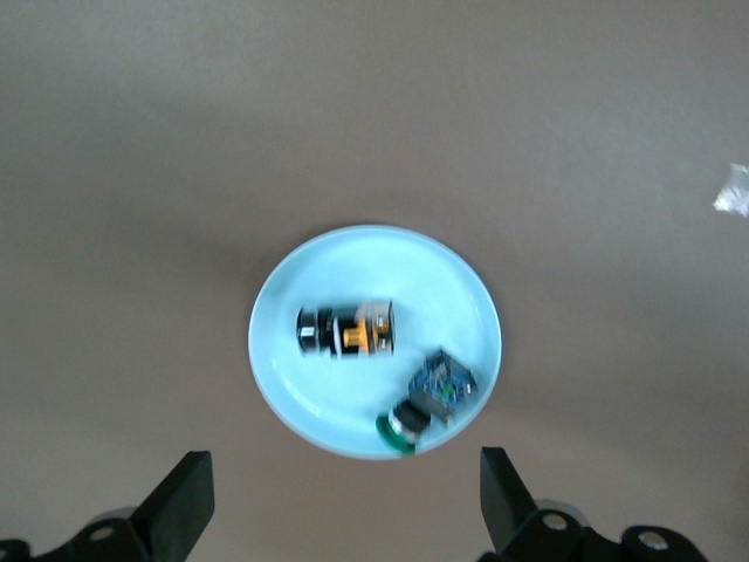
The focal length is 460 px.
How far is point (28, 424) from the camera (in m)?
0.39
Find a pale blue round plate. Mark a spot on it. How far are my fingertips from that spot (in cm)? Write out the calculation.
Where the fingertips would meet: pixel (349, 457), depth ≈ 16.4 cm
Pale blue round plate: pixel (331, 398), depth ≈ 36.4 cm
Ahead = object depth - fingertip depth = 36.4 - 16.4 = 20.0 cm
Right of the fingertips ≈ -2.7 cm
Down from the fingertips ≈ 2.8 cm
Straight-line distance = sqrt(ahead^2 + right^2 + down^2) = sqrt(20.0^2 + (-2.7)^2 + 2.8^2) = 20.4 cm
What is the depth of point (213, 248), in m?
0.33
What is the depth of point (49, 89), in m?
0.30
